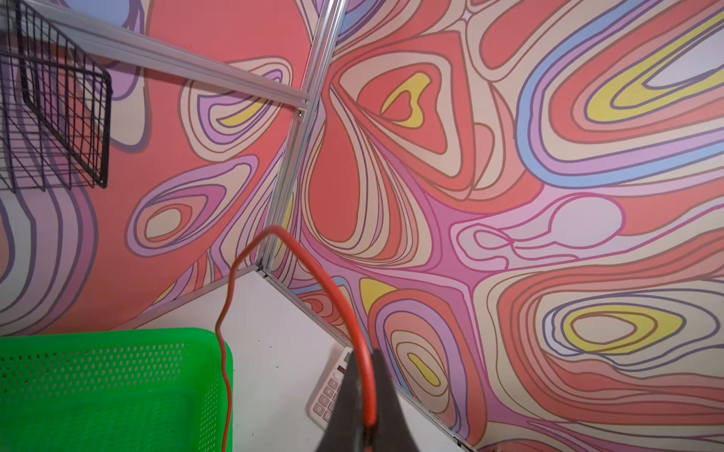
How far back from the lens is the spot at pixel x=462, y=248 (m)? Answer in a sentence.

The z-distance from the camera to the spot at pixel x=462, y=248 is 0.507 m.

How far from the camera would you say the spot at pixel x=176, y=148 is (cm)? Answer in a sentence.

Seen from the camera, the spot at pixel x=176, y=148 lies at a depth of 42.6 cm.

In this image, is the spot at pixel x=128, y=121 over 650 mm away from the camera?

no

